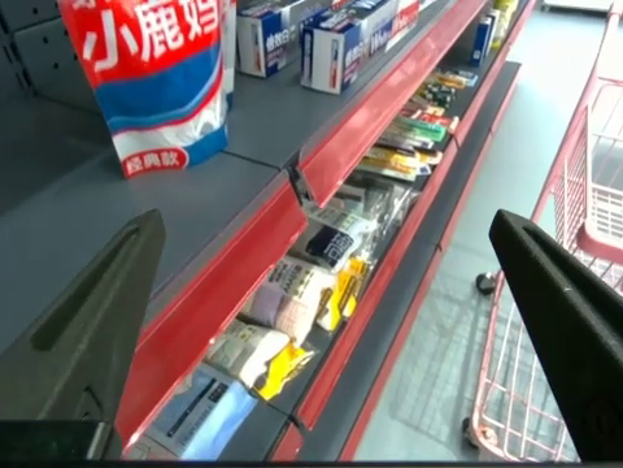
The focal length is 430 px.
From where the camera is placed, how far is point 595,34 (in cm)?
290.2

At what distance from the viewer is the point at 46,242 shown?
264 mm

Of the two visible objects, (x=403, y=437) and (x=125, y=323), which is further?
(x=403, y=437)

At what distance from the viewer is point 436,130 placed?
112.4 centimetres

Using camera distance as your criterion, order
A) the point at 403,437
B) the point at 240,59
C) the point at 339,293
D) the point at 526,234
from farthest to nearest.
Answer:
1. the point at 403,437
2. the point at 339,293
3. the point at 240,59
4. the point at 526,234

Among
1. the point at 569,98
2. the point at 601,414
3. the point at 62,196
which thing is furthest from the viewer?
the point at 569,98

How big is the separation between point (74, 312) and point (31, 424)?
0.029m

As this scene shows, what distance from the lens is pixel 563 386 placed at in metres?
0.097

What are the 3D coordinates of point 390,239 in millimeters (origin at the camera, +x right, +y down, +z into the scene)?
(156, 13, 862)

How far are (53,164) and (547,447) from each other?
1.179 meters

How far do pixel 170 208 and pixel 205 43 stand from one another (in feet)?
0.373

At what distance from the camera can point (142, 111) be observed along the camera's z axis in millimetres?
277

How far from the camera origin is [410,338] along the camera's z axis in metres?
1.270

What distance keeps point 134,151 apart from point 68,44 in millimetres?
235

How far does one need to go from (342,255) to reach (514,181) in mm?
1452

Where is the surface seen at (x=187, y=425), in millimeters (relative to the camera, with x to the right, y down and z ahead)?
(-162, 251, 547)

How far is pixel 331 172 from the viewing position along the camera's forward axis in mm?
352

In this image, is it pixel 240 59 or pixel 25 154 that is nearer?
pixel 25 154

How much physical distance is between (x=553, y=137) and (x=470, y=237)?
92.8 centimetres

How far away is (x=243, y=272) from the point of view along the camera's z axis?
0.273m

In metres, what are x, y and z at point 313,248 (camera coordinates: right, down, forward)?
(0.002, 0.026, 0.714)

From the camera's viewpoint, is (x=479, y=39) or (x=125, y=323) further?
(x=479, y=39)

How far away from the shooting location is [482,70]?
4.620 ft
